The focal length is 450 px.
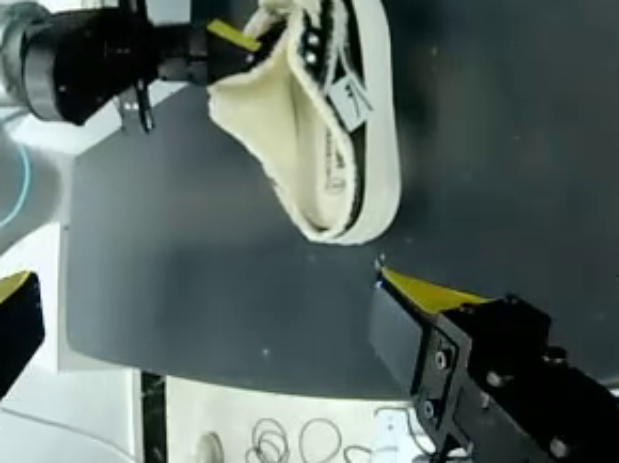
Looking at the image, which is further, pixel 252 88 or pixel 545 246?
pixel 252 88

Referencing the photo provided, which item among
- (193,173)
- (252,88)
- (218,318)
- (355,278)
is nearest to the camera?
(252,88)

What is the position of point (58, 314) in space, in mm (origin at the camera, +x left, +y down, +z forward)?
(672, 265, 1107)

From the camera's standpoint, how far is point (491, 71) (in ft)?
0.94

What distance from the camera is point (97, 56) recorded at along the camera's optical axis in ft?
0.90

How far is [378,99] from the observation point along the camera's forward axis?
315mm

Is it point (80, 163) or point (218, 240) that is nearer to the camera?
point (218, 240)

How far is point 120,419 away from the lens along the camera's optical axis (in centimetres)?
167.5

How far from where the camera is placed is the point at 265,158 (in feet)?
1.10

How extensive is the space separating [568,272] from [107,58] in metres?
0.35

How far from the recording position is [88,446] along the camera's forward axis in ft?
5.05

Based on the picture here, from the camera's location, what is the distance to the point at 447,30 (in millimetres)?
309

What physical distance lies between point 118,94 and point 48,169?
165mm

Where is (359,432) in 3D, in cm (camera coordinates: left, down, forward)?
(-16.3, 57.0, 118.4)

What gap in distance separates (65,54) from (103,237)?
0.46m

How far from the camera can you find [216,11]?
50.6cm

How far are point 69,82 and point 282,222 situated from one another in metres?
0.22
